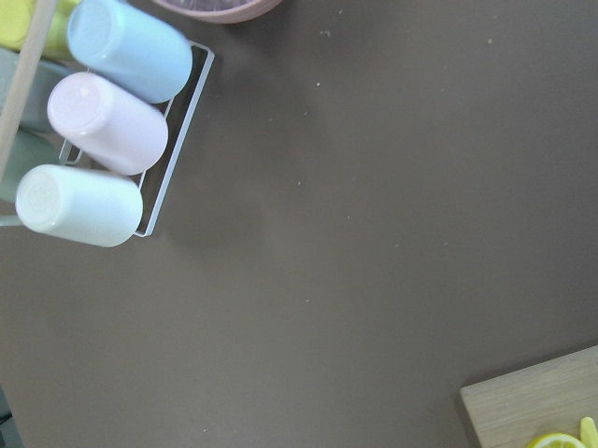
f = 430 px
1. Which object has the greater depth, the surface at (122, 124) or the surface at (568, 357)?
My answer is the surface at (568, 357).
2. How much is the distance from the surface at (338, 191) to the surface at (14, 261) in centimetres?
It comes to 41 cm.
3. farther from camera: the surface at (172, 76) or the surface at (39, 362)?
I think the surface at (39, 362).
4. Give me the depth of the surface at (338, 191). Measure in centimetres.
Roughly 48 cm from the viewpoint.
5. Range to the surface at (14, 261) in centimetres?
The camera is 54 cm from the surface at (14, 261).
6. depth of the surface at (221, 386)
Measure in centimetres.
Somewhere near 51 cm.
